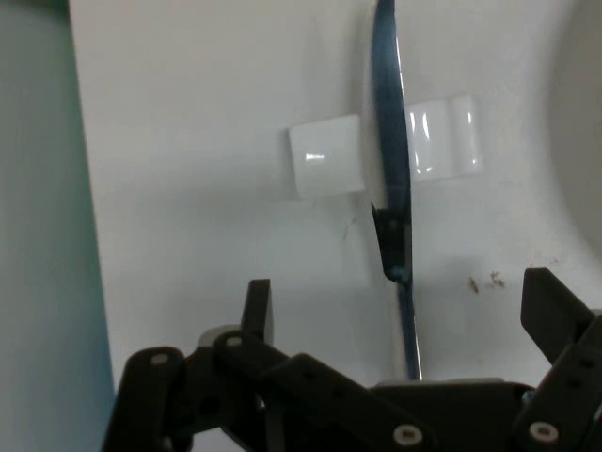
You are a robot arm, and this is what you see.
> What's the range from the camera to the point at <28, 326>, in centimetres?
38.2
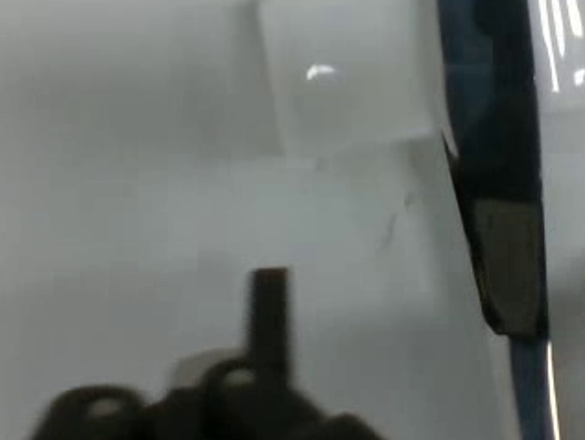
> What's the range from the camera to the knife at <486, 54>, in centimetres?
19.5
